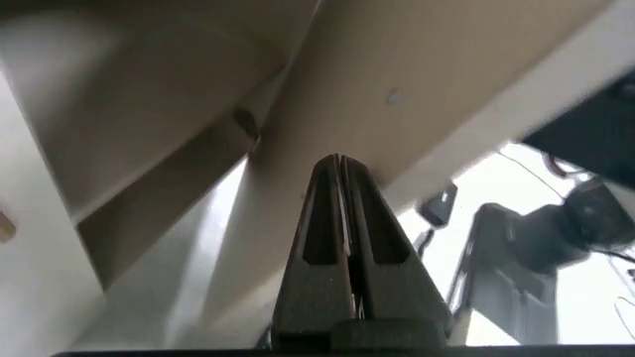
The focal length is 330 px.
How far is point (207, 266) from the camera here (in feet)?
2.321

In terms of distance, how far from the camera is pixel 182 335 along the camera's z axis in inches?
24.54

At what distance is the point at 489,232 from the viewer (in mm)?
453

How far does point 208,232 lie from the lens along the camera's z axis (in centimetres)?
73.7

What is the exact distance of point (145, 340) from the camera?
1.916 ft

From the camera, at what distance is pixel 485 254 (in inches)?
17.01

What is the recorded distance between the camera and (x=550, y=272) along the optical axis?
42.8 cm

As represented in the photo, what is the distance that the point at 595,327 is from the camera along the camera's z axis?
1.064 m
